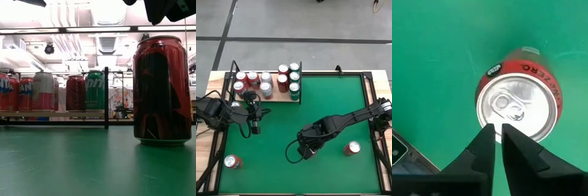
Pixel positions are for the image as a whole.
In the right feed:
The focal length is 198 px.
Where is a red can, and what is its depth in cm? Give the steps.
Pixel: (517, 108)
Endpoints: (480, 125), (555, 78)
Apparent span = sqrt((555 - 480)**2 + (125 - 78)**2) = 89 px
Physical span ~ 6.1 cm
Depth = focal length * physical span / apparent span = 198 * 6.1 / 89 = 13.6 cm
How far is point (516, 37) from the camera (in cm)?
23.4
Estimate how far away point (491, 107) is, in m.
0.139
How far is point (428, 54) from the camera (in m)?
0.270
